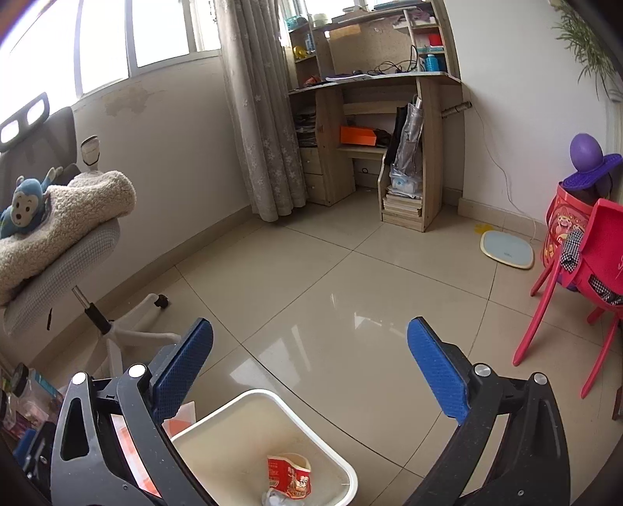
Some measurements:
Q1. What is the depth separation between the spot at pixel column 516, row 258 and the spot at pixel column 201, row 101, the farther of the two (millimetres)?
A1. 278

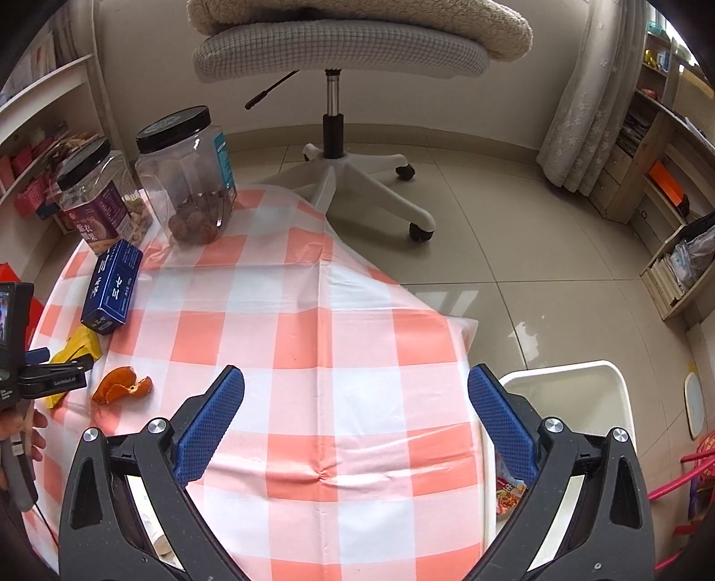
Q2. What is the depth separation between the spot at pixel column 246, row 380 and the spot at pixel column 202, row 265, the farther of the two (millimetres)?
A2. 70

